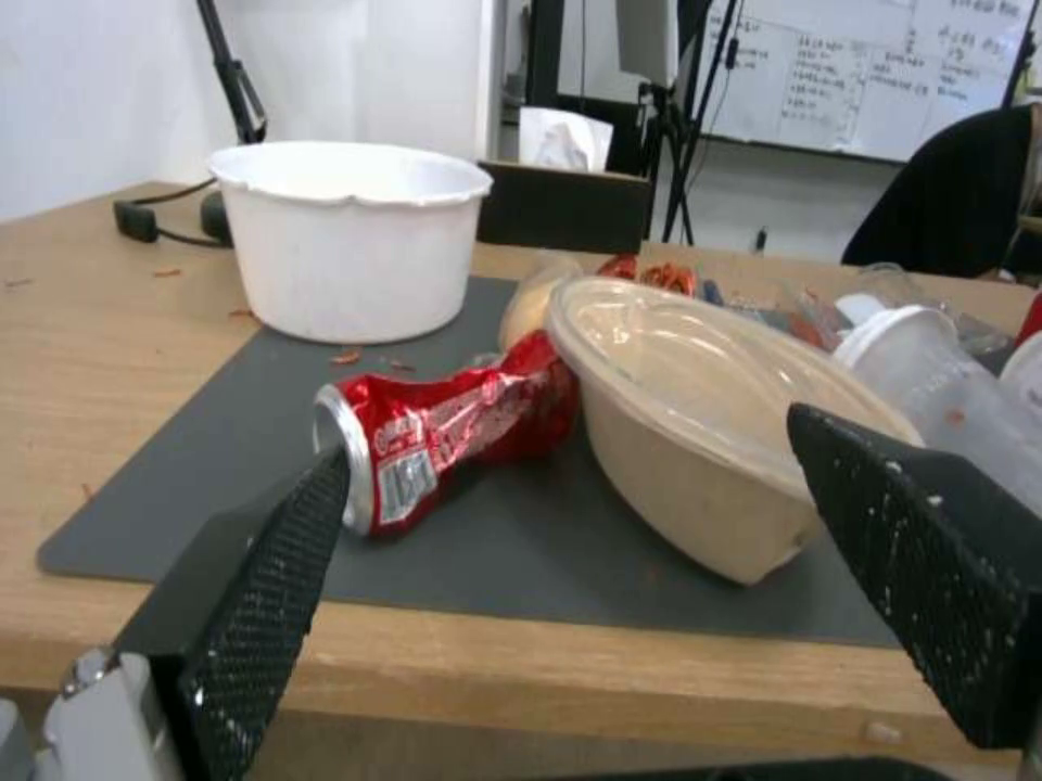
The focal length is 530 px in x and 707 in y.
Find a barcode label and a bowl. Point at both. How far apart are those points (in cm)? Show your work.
Barcode label: at (407, 478), depth ≈ 24.2 cm
Bowl: at (353, 234), depth ≈ 36.9 cm
Gap across the image ≈ 13.0 cm
Depth gap = 36.9 − 24.2 = 12.7 cm
Distance = √(gap across the image² + depth gap²) = √(13.0² + 12.7²) = 18.2 cm
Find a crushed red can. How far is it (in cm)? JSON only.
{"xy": [407, 435], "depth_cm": 24.5}
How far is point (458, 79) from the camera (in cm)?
70.0
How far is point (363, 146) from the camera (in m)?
0.54
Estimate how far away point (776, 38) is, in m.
2.30
